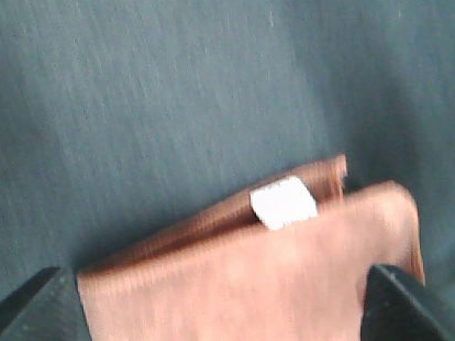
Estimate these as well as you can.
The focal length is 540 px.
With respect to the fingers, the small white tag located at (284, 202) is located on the right.
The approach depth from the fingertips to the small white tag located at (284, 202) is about 16 centimetres.
